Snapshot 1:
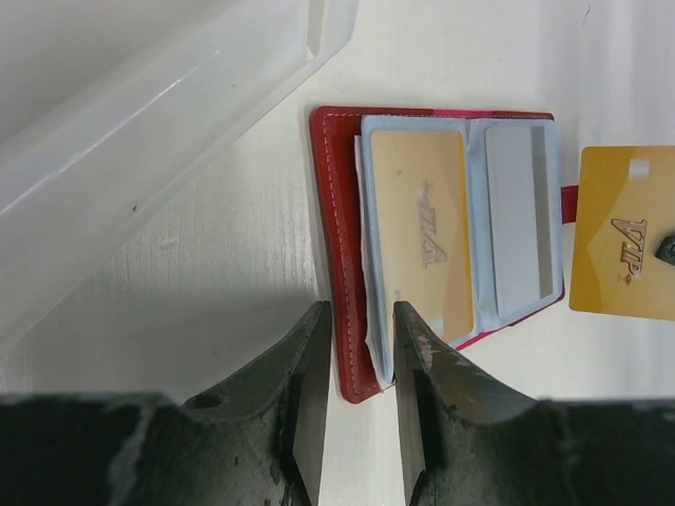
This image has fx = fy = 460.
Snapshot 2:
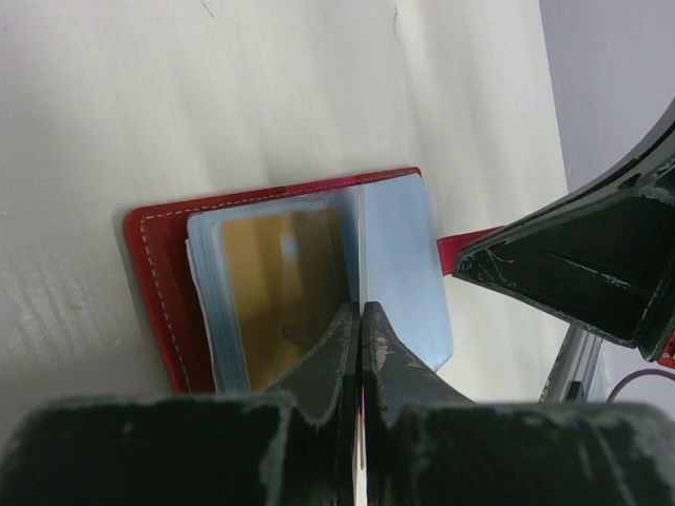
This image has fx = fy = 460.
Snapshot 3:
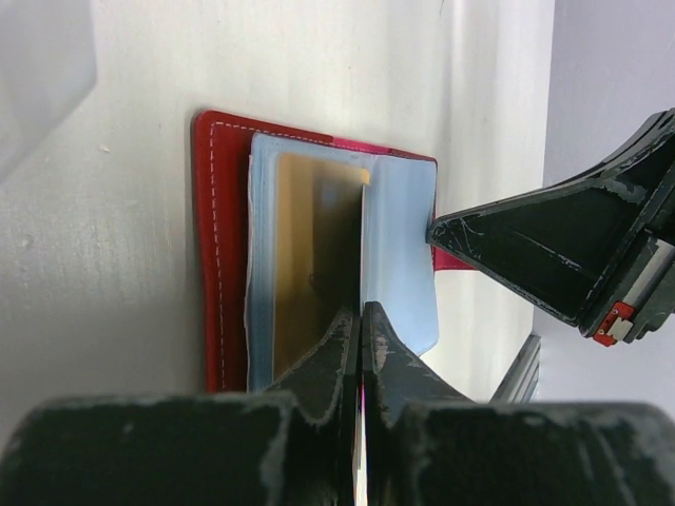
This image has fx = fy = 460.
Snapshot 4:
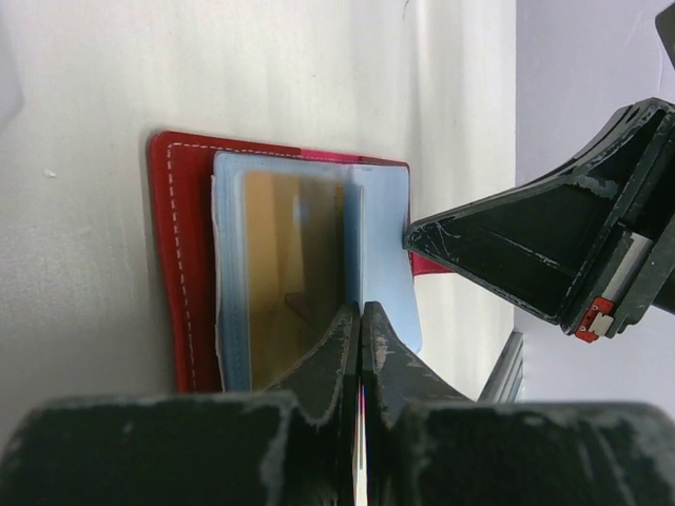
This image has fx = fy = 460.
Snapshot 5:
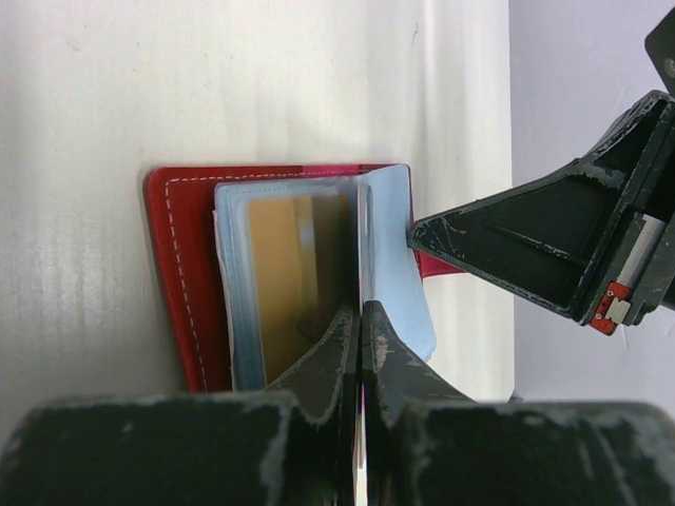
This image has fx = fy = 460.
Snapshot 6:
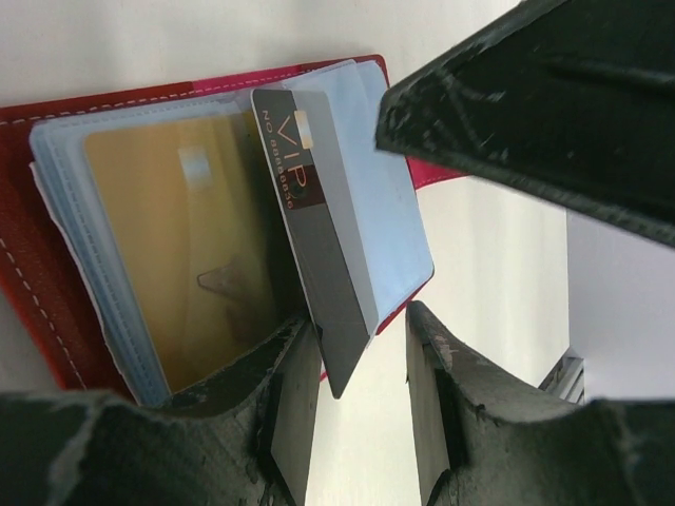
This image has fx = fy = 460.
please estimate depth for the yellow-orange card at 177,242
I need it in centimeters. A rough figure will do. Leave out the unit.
11
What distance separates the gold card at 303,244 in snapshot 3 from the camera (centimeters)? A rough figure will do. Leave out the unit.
14
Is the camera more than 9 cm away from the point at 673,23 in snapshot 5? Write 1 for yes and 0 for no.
1
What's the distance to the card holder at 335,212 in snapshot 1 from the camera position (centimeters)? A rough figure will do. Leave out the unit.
15
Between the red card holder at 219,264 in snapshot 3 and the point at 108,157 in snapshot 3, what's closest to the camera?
point at 108,157 in snapshot 3
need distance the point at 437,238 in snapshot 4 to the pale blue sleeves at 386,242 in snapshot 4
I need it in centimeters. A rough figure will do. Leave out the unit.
3
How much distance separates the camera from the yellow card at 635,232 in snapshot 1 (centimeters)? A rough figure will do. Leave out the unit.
21
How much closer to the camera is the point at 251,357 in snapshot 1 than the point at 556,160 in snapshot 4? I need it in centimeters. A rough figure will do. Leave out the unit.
46
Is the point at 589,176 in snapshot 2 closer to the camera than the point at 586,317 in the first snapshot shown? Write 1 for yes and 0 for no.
0
